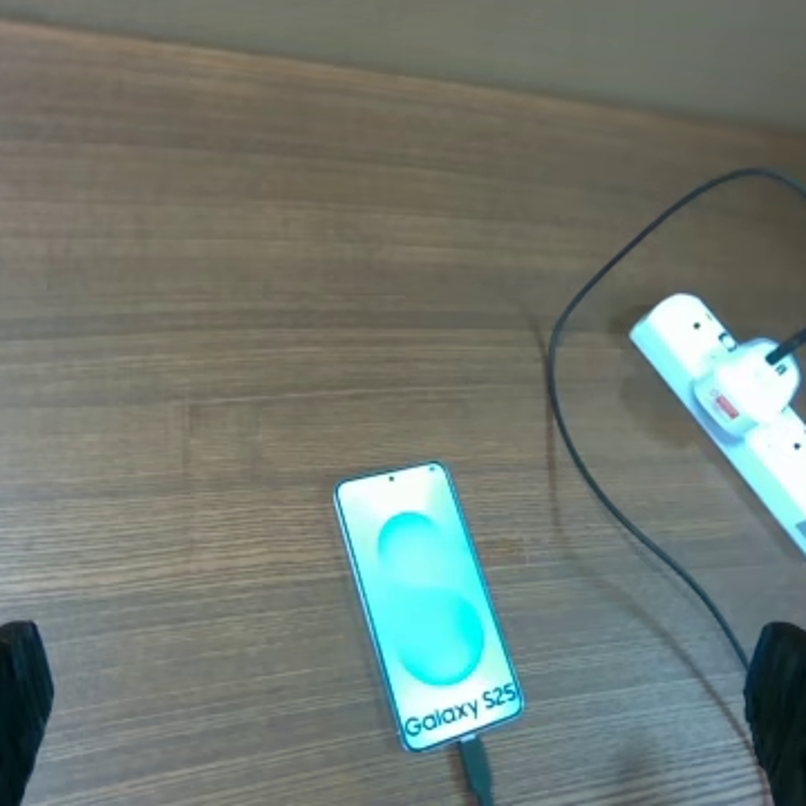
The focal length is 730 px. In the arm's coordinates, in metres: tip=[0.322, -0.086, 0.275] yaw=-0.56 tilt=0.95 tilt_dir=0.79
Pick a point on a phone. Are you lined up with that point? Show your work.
Phone: at (446, 670)
Going straight down, the gripper lands at: (225, 735)
Error right in the picture: about 0.111 m
Error up in the picture: about 0.033 m
Picture right, in the arm's axes = (cos(yaw), sin(yaw)) = (cos(-0.56), sin(-0.56)) = (0.847, -0.531)
Picture up, in the arm's axes = (-sin(yaw), cos(yaw)) = (0.531, 0.847)
Move = error right * picture right + error up * picture up = 0.111 * (0.847, -0.531) + 0.033 * (0.531, 0.847) = (0.112, -0.031) m
Goal = tip + move = (0.322, -0.086) + (0.112, -0.031) = (0.434, -0.117) m
Length of the move = sqrt(0.112^2 + (-0.031)^2) = 0.116 m
Lined up (within 0.02 m)? 0.116 >= 0.02, so no
